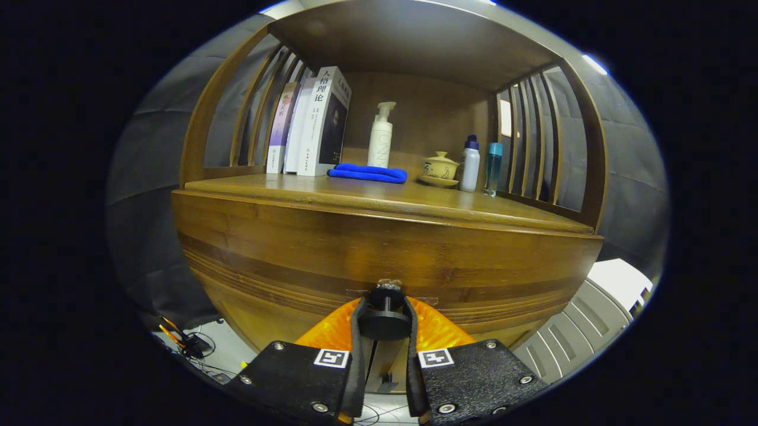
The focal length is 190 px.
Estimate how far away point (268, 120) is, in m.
0.276
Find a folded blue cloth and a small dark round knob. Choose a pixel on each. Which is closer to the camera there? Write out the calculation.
Folded blue cloth: at (368, 172), depth ≈ 32.6 cm
Small dark round knob: at (384, 316), depth ≈ 11.2 cm
Comparison: 11.2 < 32.6
Closer to the camera: small dark round knob
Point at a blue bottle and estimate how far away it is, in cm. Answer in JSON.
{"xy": [492, 168], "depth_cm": 37.1}
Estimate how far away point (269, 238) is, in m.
0.150
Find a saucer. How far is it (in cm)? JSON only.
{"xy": [438, 182], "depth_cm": 35.7}
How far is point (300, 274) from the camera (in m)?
0.157
